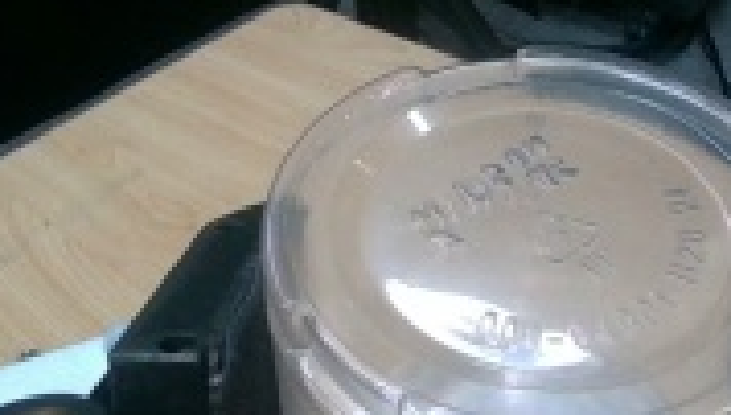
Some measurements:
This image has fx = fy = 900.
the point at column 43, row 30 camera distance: 1075 millimetres
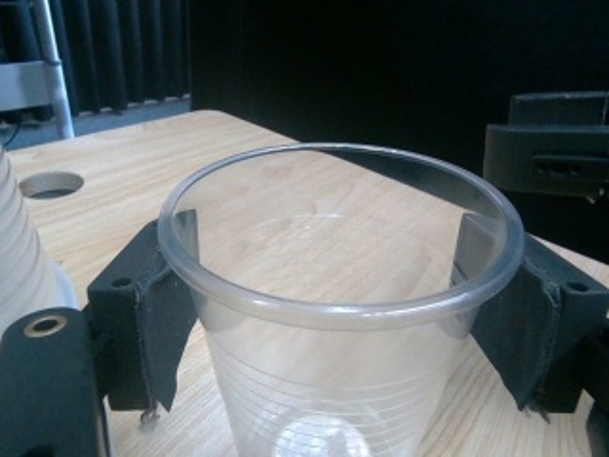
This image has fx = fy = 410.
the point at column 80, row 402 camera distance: 52 millimetres
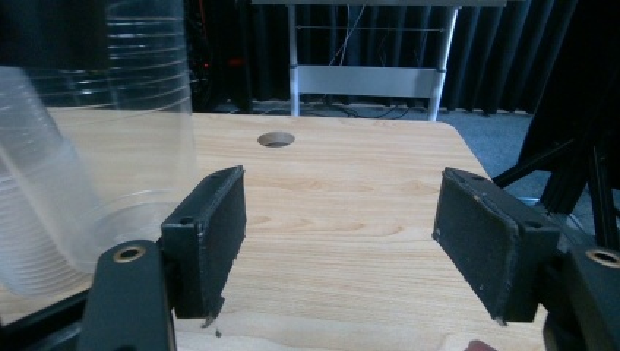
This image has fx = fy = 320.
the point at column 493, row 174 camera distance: 1464 millimetres
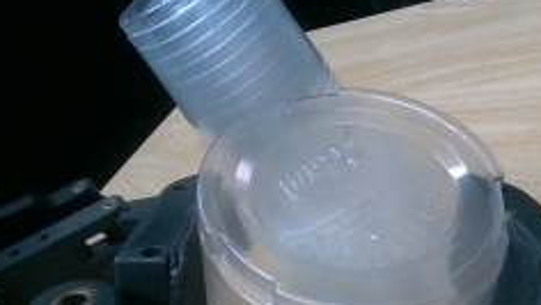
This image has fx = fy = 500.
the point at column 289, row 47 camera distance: 173 millimetres
